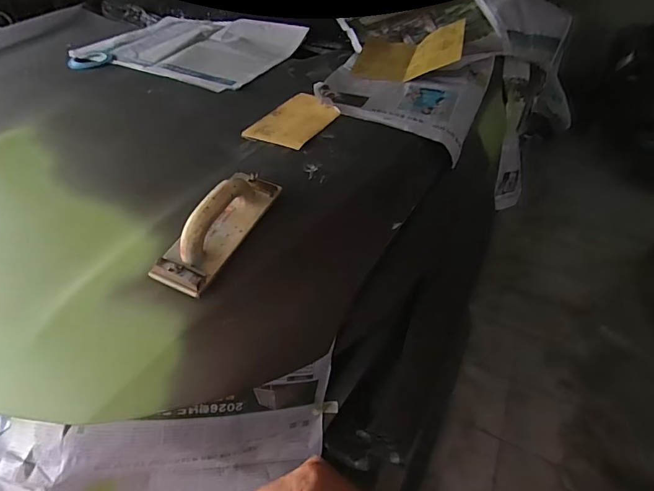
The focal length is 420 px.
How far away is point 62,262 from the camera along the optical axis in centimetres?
62.7

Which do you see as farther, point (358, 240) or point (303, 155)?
point (303, 155)

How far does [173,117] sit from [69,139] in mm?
207

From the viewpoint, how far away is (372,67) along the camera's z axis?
1.151 metres

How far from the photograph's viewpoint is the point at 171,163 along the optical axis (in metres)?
0.776

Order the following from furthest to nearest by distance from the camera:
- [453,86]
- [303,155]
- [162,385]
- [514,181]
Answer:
[514,181] > [453,86] > [303,155] > [162,385]

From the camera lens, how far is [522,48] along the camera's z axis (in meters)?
1.328

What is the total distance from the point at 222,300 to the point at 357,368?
0.294 meters

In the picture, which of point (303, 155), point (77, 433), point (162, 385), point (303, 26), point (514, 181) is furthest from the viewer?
point (514, 181)

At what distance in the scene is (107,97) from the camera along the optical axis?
1.007 metres

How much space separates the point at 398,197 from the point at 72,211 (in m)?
0.550

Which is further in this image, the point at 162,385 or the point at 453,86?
the point at 453,86

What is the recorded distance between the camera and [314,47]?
1.286m

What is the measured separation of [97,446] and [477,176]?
38.33 inches

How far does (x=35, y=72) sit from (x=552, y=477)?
7.222 feet

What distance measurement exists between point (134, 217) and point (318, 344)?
0.360m

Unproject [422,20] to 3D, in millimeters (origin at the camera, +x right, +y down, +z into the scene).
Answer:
(302, -710, 1315)

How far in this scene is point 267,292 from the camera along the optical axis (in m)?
0.591

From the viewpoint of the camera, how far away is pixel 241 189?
2.163 feet

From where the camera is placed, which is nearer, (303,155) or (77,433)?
(77,433)

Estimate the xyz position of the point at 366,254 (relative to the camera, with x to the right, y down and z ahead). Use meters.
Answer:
(0.064, 0.014, 0.677)

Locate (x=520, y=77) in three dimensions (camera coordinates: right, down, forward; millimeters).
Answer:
(631, -546, 1360)

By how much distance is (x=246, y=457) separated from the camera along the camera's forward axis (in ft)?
2.264
